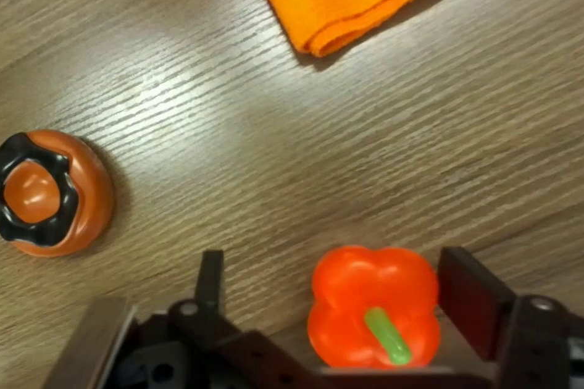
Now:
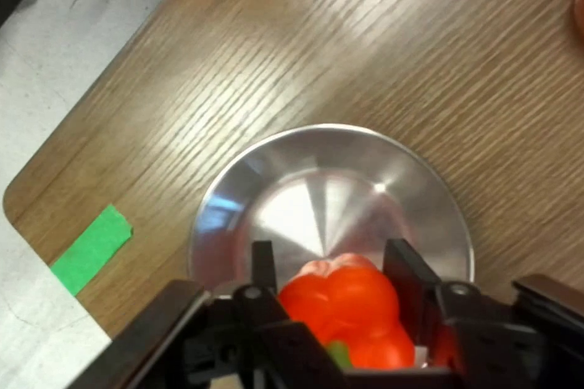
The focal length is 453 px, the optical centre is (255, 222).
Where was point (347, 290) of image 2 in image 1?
moved
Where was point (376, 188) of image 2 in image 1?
out of view
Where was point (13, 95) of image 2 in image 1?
out of view
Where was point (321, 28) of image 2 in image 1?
out of view
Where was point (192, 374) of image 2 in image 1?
on the gripper
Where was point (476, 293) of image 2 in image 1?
on the gripper
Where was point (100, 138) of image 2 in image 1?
out of view
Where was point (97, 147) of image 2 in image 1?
out of view
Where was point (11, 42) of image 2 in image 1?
out of view
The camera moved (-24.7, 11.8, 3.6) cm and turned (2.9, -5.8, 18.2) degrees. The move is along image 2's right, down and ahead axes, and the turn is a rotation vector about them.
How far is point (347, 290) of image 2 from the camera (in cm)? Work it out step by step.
Match in image 1: it moved, so can't triangulate
Depth ≈ 14.9 cm
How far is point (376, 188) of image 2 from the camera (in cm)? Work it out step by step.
Match in image 1: out of view, so can't triangulate
Depth ≈ 22.6 cm
